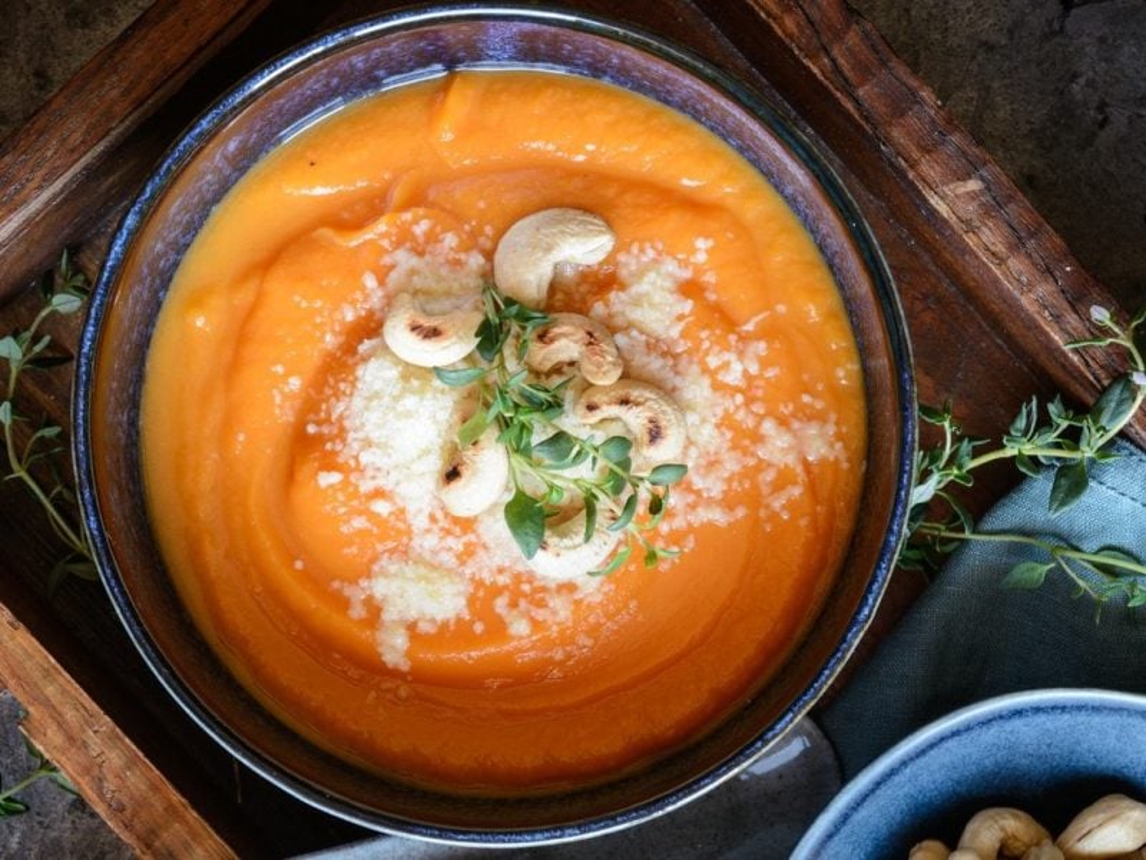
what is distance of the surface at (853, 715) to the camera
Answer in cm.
About 41.0 centimetres
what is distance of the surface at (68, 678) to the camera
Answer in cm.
About 38.9 centimetres
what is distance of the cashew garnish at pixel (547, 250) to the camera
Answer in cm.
About 36.3 centimetres
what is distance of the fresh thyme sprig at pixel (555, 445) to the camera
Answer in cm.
About 35.4 centimetres
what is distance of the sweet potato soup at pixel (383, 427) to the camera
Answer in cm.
About 37.4 centimetres
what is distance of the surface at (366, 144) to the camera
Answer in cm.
About 38.0 centimetres
